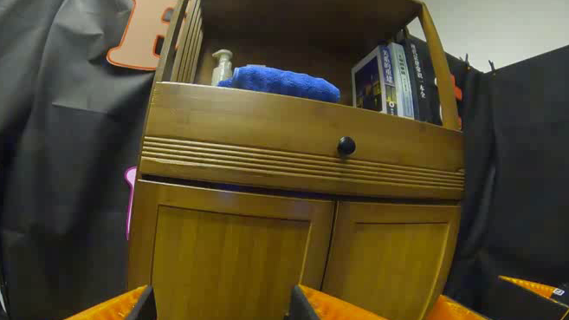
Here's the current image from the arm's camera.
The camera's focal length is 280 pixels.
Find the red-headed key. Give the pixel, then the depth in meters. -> I can't find the red-headed key in this picture.
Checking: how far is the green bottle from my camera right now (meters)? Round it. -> I can't answer that: there isn't a green bottle in the photo.
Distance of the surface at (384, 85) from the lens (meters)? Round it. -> 0.57 m
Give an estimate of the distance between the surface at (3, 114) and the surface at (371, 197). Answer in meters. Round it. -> 0.77 m
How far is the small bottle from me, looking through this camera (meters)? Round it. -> 0.60 m
